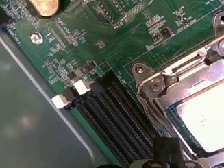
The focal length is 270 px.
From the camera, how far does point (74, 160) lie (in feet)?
0.597

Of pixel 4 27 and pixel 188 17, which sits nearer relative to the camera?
pixel 188 17

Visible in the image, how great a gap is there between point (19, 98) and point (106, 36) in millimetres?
65

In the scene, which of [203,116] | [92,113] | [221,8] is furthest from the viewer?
[92,113]

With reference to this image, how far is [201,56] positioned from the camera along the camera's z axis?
0.458 feet

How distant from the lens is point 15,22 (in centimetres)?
17.9

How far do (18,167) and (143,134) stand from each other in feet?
0.250

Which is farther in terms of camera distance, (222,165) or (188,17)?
(222,165)

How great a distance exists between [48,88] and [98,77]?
4.6 cm

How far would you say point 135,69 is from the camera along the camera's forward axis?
0.534ft

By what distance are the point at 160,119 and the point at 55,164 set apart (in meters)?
0.069

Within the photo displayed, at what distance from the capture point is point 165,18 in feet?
0.472

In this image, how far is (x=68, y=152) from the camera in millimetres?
182

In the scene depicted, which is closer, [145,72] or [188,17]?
[188,17]

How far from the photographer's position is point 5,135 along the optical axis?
15.5 centimetres

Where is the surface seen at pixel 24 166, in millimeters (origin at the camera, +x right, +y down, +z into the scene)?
(-47, 44, 155)

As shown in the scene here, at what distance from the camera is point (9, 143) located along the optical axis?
0.506 ft

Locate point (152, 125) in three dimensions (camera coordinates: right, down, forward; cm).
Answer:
(2.7, 2.7, 17.6)

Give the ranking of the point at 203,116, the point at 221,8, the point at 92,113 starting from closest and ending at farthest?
the point at 221,8 < the point at 203,116 < the point at 92,113

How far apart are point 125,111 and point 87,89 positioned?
3.0 cm

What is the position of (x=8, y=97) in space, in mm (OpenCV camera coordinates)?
(-60, 8, 166)

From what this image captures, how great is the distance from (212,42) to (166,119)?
57 millimetres

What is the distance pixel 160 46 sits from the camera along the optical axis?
0.498 feet
